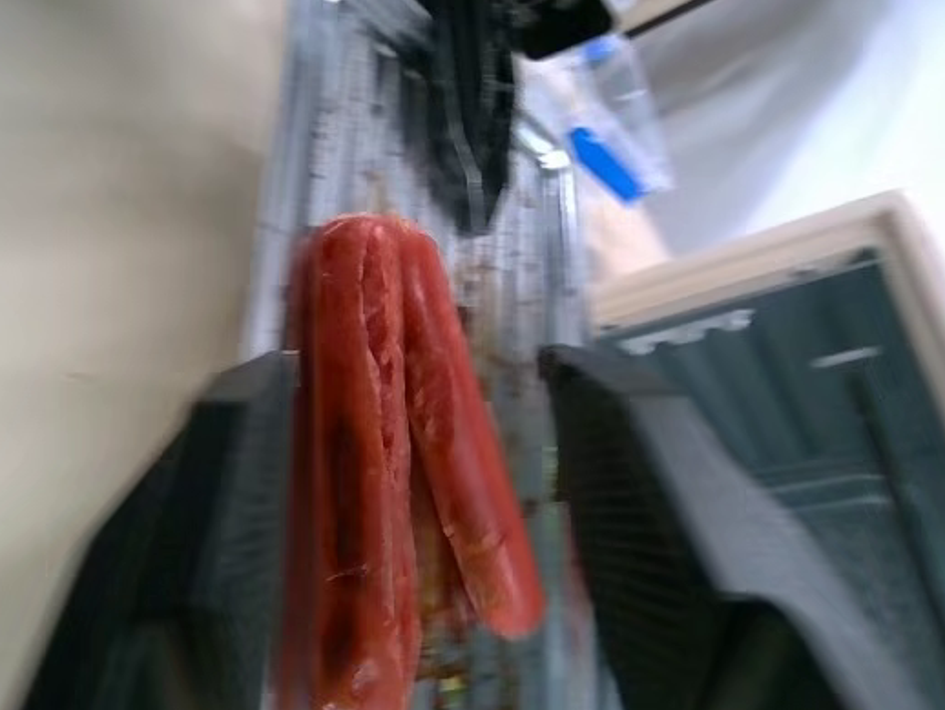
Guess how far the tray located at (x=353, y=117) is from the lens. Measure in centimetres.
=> 16.6
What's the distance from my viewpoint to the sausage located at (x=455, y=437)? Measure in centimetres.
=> 13.0
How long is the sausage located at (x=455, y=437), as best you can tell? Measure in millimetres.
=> 68
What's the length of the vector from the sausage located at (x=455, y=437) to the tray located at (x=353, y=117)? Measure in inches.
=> 3.1
